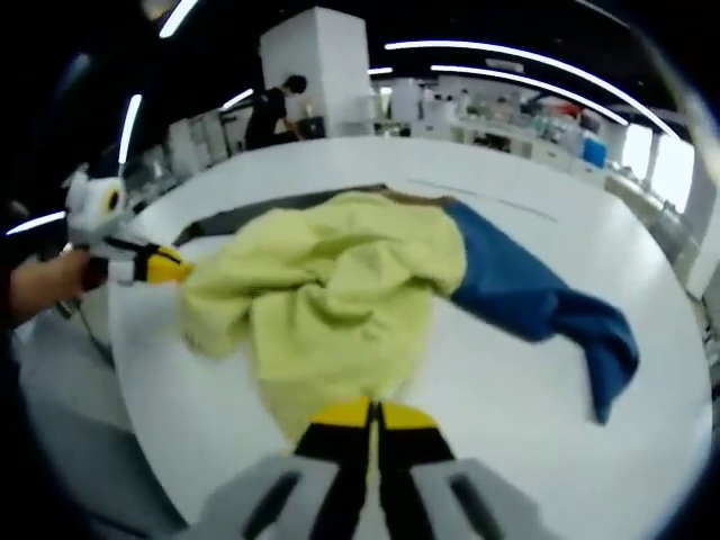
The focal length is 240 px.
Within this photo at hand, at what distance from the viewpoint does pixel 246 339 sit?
19.1cm

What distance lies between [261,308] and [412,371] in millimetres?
139

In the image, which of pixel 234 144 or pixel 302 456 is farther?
pixel 234 144

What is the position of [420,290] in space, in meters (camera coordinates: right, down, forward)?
(0.046, -0.001, 0.211)

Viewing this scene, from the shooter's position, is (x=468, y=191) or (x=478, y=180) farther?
(x=478, y=180)

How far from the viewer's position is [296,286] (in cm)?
21.9

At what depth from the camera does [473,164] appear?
0.547 m

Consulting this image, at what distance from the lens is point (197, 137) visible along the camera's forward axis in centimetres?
352.3

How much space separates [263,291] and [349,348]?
10.6 centimetres

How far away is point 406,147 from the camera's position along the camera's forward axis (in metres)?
0.725

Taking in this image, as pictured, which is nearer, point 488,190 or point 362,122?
point 488,190

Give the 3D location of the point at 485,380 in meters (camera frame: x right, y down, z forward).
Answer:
(0.084, 0.065, 0.150)

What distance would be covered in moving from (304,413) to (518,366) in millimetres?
161

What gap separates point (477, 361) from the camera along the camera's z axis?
162 millimetres

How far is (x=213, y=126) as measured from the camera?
3.706m

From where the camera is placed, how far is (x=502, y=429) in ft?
0.398

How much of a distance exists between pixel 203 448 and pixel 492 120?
5.808 m

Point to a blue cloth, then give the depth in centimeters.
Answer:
[529, 298], 17.4 centimeters
